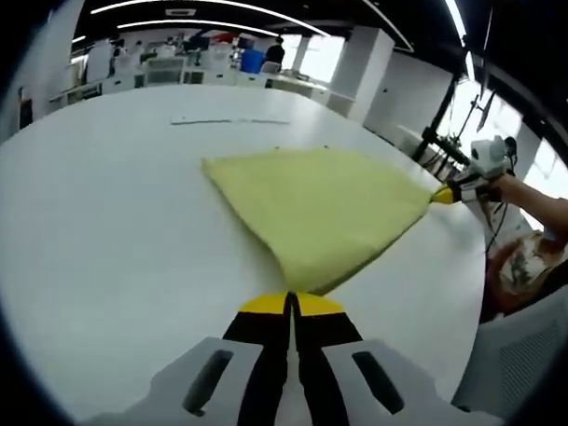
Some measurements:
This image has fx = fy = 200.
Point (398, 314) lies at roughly 5.5 in from the camera.
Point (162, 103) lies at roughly 16.4 in from the camera.
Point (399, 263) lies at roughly 7.5 in from the camera.
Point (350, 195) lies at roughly 10.3 in from the camera.
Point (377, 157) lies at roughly 18.2 in from the camera.
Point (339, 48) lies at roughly 149.5 in from the camera.
